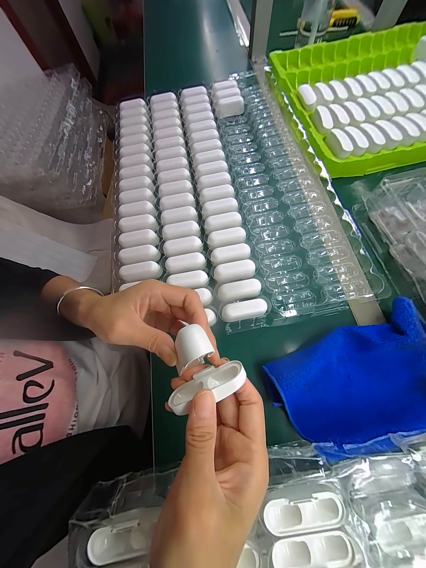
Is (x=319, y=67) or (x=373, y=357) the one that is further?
(x=319, y=67)

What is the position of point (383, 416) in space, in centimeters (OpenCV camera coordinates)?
(19.8, 15.4, 21.1)

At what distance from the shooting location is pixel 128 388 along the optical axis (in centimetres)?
32.7

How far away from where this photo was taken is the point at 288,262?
297 millimetres

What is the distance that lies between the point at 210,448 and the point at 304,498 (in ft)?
0.38

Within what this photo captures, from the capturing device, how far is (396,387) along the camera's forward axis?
0.731 ft

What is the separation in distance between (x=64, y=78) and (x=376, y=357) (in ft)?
4.33

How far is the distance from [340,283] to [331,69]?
551mm

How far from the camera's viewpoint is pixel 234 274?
0.894 feet

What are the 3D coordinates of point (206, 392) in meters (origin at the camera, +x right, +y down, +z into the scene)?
(-0.005, 0.078, 0.130)

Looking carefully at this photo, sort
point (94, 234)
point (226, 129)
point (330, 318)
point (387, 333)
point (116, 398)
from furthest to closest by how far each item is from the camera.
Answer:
point (94, 234) → point (226, 129) → point (116, 398) → point (330, 318) → point (387, 333)

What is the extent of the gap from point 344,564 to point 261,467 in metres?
0.13

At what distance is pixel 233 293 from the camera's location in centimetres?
26.1

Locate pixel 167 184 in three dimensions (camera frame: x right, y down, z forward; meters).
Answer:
(-0.085, -0.187, 0.341)

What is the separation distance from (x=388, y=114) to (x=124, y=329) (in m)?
0.58

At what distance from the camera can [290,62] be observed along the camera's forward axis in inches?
18.74

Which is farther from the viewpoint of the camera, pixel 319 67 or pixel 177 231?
pixel 319 67

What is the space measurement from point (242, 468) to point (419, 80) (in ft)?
2.32

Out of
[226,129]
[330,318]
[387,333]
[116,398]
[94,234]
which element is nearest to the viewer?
[387,333]

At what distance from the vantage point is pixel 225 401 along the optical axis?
159mm

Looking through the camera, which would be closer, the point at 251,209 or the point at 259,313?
the point at 259,313

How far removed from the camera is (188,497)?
0.10m

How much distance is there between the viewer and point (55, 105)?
0.68m
